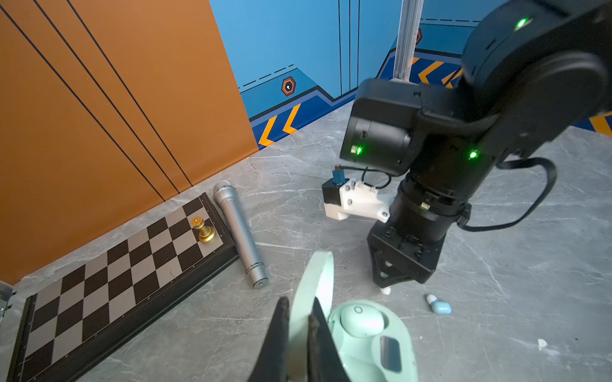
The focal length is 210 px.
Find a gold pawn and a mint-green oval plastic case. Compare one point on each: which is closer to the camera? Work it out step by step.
Gold pawn: pixel (207, 231), depth ≈ 36.5 cm
Mint-green oval plastic case: pixel (375, 350), depth ≈ 9.6 cm
Comparison: 9.6 < 36.5
Closer: mint-green oval plastic case
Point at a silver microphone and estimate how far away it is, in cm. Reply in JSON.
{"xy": [224, 193], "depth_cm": 43.7}
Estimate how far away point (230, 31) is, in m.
0.449
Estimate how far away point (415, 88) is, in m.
0.175
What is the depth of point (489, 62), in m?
0.131
